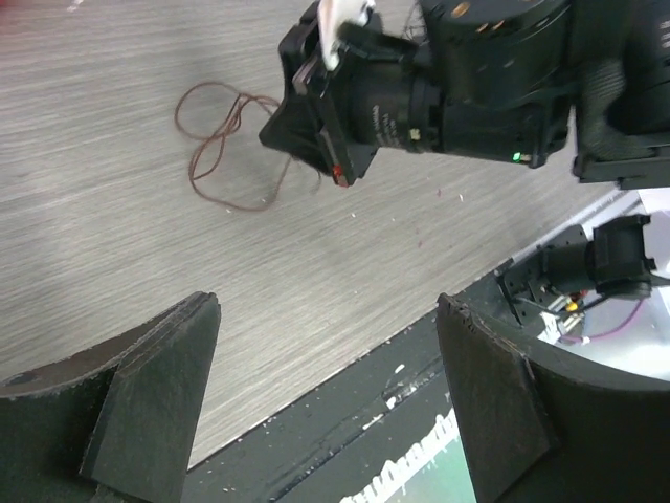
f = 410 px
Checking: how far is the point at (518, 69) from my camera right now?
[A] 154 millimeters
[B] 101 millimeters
[A]

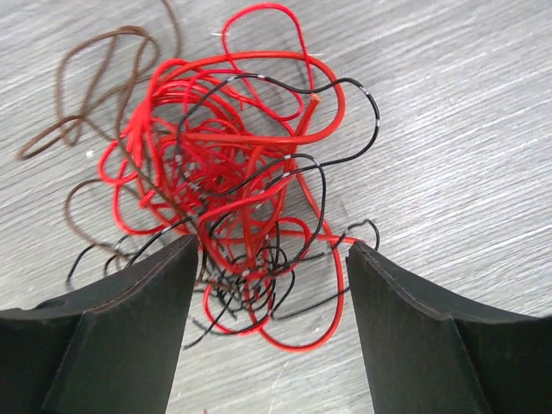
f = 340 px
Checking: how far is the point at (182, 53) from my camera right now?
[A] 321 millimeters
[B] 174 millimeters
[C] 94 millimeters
[B]

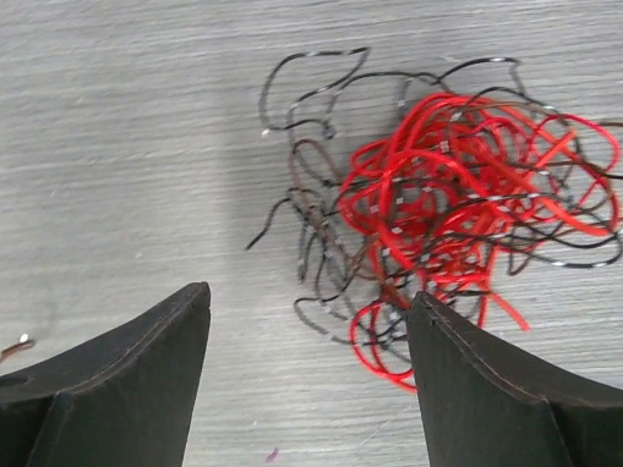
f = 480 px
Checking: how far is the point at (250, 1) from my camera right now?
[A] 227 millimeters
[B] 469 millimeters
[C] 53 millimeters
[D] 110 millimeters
[A]

